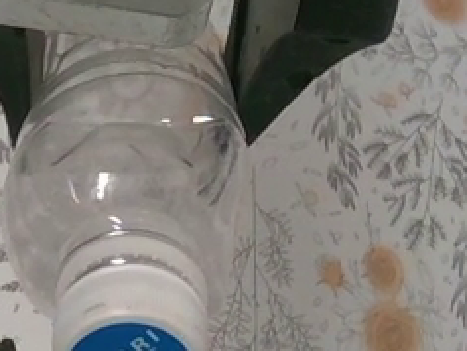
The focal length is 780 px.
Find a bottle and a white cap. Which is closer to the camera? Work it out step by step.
Bottle: pixel (129, 154), depth ≈ 17.1 cm
White cap: pixel (129, 326), depth ≈ 13.8 cm
Depths: 13.8 < 17.1
Closer to the camera: white cap
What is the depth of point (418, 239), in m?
0.501
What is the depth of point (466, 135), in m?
0.536
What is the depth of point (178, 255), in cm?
15.6
